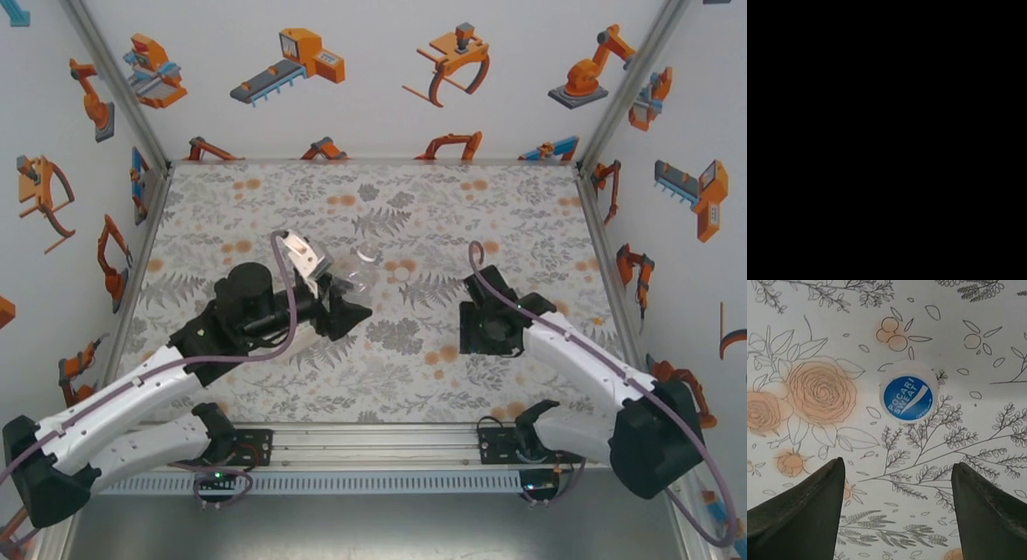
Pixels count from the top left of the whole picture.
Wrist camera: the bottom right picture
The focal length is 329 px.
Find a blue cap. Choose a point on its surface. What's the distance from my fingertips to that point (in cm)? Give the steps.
Where the fingertips would meet: at (897, 466), depth ≈ 14.9 cm
Blue cap: at (908, 400), depth ≈ 16.3 cm
Forward = object depth − fingertip depth = 16.3 − 14.9 = 1.4 cm
Right of the fingertips ≈ 0.5 cm
Down from the fingertips ≈ -3.1 cm
Straight-line distance = √(forward² + right² + down²) = √(1.4² + 0.5² + (-3.1)²) = 3.4 cm
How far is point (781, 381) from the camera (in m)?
0.180
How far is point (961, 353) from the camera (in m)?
0.165
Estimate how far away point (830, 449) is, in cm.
20.0
